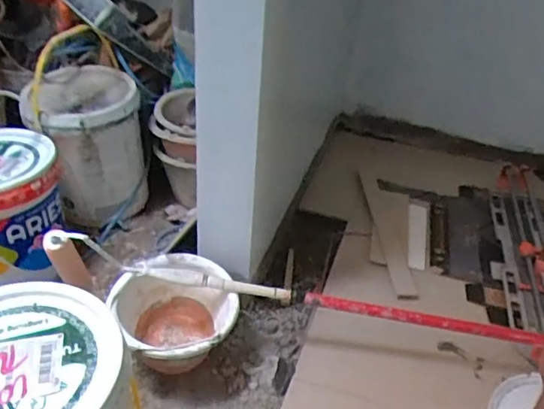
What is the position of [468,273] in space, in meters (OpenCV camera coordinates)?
(0.504, 0.176, 1.386)

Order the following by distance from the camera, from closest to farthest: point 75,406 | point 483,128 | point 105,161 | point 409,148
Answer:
point 75,406 < point 105,161 < point 483,128 < point 409,148

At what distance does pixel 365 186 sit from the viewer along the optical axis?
1.715 metres

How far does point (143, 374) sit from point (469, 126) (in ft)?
3.891

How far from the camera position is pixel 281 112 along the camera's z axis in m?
1.834

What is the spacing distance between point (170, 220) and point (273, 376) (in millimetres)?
639

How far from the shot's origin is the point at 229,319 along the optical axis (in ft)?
3.391

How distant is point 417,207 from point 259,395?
2.503 feet

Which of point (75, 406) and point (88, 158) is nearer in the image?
point (75, 406)

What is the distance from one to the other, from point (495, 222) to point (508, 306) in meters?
0.337

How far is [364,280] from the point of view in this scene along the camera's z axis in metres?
1.329

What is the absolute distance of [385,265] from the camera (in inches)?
54.50

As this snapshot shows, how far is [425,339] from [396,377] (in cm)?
12.5

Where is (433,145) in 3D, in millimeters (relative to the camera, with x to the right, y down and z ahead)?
(549, -200, 1830)

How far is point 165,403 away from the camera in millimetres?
1066

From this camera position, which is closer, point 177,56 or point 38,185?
point 38,185

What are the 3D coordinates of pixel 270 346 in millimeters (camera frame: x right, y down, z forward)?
(-3, 317, 1200)

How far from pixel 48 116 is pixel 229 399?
2.473 feet

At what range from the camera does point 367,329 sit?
1.209m

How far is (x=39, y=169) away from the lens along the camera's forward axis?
115.4cm

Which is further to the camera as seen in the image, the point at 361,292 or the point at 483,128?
the point at 483,128

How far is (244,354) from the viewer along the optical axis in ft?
3.936

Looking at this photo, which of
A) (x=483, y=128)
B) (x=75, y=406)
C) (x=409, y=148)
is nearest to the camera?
(x=75, y=406)
